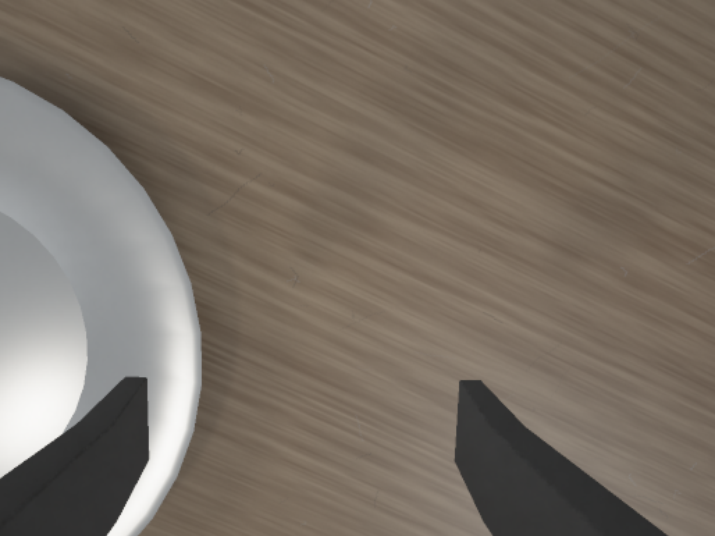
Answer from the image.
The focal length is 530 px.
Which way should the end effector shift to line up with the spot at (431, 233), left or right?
right
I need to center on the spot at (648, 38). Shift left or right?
right
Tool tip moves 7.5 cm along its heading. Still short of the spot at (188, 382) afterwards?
nope
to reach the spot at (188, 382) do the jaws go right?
nope
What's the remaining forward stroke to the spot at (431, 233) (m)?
0.065 m
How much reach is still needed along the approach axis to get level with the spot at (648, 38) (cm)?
7.1 cm
